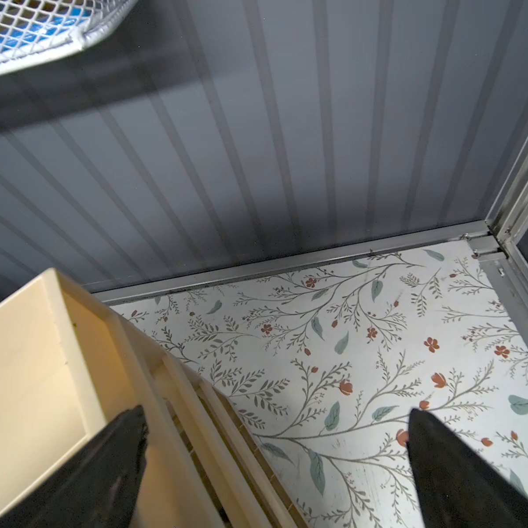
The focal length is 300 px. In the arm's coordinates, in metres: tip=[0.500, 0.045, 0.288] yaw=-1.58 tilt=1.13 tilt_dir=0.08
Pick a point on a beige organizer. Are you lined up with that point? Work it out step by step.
Beige organizer: at (17, 391)
Where the gripper would land if lowered vertically: (327, 481)
Error right in the picture ≈ -0.165 m
Error up in the picture ≈ 0.028 m
Picture right, in the arm's axes = (cos(yaw), sin(yaw)) = (cos(-1.58), sin(-1.58)) = (-0.009, -1.000)
Picture up, in the arm's axes = (-sin(yaw), cos(yaw)) = (1.000, -0.009)
Move = error right * picture right + error up * picture up = -0.165 * (-0.009, -1.000) + 0.028 * (1.000, -0.009) = (0.029, 0.165) m
Goal = tip + move = (0.500, 0.045) + (0.029, 0.165) = (0.529, 0.210) m
Distance to move = sqrt(0.029^2 + 0.165^2) = 0.168 m
Lined up (within 0.02 m)? 0.168 >= 0.02, so no
